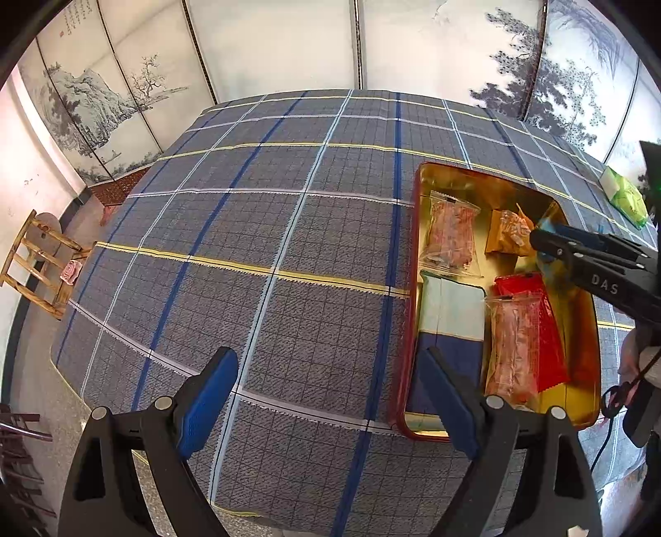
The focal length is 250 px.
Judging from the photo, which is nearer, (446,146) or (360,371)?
(360,371)

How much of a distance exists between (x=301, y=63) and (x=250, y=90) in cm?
19.8

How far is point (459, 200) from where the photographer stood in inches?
9.47

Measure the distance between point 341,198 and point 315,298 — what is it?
121mm

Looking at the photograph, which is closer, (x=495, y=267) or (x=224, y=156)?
(x=495, y=267)

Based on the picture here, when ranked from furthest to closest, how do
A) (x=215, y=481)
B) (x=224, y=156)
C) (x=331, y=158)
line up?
1. (x=224, y=156)
2. (x=331, y=158)
3. (x=215, y=481)

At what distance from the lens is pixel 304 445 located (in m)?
0.154

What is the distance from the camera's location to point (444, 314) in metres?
0.177

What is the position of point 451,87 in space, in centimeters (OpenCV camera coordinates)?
(34.1, -53.8, 49.3)

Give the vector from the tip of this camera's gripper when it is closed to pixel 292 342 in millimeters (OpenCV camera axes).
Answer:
(-28, 14, 65)

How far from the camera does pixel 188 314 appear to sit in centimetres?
21.5

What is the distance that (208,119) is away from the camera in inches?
18.12

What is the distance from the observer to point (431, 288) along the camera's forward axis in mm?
189

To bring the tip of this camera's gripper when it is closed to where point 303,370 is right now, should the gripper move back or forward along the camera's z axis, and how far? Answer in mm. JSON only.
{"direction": "forward", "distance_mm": 53}

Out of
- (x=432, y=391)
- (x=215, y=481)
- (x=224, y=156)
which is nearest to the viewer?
(x=432, y=391)

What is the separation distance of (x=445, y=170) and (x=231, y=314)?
9.70 inches

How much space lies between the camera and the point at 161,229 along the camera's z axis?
0.280m

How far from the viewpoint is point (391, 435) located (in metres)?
0.154

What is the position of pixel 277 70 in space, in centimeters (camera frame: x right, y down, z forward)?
(-15.5, -62.8, 55.5)

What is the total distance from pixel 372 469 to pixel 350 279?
0.507 feet

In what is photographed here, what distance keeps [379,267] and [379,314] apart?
45 millimetres

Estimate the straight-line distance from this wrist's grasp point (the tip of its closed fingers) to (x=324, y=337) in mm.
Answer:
66

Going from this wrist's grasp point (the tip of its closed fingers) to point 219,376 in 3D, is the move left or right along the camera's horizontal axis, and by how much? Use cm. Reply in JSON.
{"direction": "left", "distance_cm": 4.2}

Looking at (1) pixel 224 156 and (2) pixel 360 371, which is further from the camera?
(1) pixel 224 156

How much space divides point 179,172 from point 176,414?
0.417 metres

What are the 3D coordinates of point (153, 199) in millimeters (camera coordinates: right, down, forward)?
(-279, -129, 321)

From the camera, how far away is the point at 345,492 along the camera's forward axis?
0.134 m
